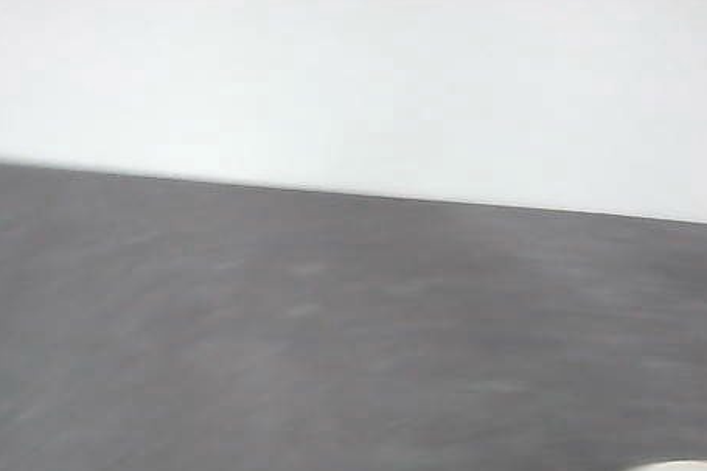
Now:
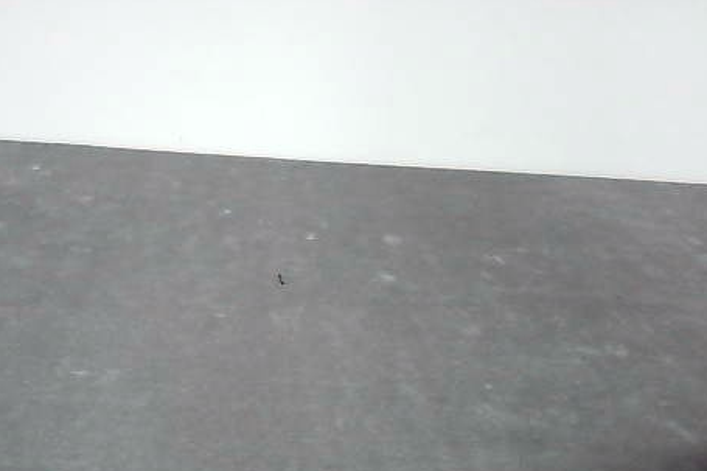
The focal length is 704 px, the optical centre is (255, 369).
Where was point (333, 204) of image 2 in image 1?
[252, 230]
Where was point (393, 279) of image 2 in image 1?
[308, 310]
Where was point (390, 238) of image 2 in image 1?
[304, 268]
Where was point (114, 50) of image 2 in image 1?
[32, 65]
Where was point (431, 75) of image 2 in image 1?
[345, 106]
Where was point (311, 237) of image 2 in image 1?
[228, 265]
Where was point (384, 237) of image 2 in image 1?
[298, 266]
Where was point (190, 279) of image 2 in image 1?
[112, 309]
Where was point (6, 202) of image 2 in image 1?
out of view
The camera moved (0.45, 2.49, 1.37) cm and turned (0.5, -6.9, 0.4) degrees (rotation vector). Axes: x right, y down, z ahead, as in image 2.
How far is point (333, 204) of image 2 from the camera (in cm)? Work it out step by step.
In image 1: (252, 230)
Lens distortion: small
With the camera's turn undone = (252, 230) rotated by (-0.5, 6.9, -0.4) degrees = (336, 235)
Shift in y = 235 - 204 = 31 px
Pixels from centre = 235 - 369 = -134 px
Depth = (focal length * move down - pixels from centre * move ahead) / shift = (704 * 2.49 - (-134) * 1.37) / 31 = (1752.96 - (-183.58)) / 31 = 1936.54 / 31 = 62.5 cm
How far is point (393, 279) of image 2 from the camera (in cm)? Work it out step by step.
In image 1: (308, 310)
Lens distortion: small
With the camera's turn undone = (308, 310) rotated by (-0.5, 6.9, -0.4) degrees = (394, 315)
Shift in y = 315 - 279 = 36 px
Pixels from centre = 315 - 369 = -54 px
Depth = (focal length * move down - pixels from centre * move ahead) / shift = (704 * 2.49 - (-54) * 1.37) / 36 = (1752.96 - (-73.98)) / 36 = 1826.94 / 36 = 50.7 cm
